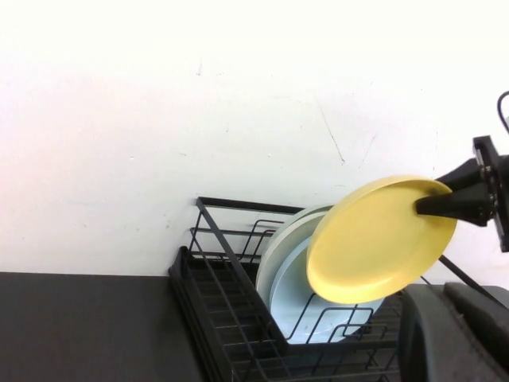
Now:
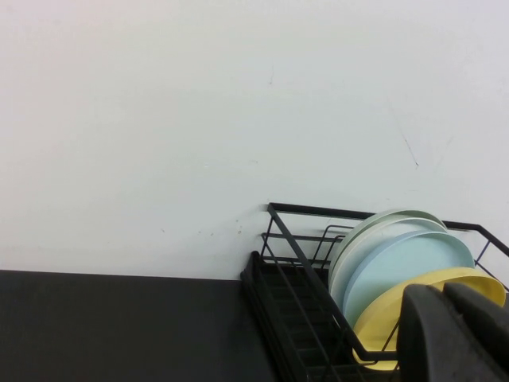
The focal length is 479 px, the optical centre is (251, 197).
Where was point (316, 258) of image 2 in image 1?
[245, 252]
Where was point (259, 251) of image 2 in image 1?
[188, 246]
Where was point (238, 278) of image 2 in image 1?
[166, 274]
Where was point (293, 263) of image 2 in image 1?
[222, 258]
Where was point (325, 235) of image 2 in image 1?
[254, 230]
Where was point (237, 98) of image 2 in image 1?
[163, 88]
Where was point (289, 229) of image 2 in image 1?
[217, 224]
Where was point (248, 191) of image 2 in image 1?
[176, 185]
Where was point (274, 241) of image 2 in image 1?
[203, 236]
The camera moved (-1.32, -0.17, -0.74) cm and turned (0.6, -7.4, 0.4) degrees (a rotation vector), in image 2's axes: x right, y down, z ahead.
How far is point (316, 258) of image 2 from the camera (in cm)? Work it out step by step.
In image 1: (245, 252)
Lens distortion: small
With the camera's turn undone = (245, 252) rotated by (-0.6, 7.4, -0.4) degrees = (308, 257)
Disparity in x = 308 − 316 = -8 px, too small to triangulate
Depth by eye ≈ 79.2 cm
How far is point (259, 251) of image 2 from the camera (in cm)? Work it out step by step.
In image 1: (188, 246)
Lens distortion: small
With the camera's turn undone = (188, 246) rotated by (-0.6, 7.4, -0.4) degrees = (251, 251)
Disparity in x = 251 − 259 = -8 px, too small to triangulate
Depth by eye ≈ 75.0 cm
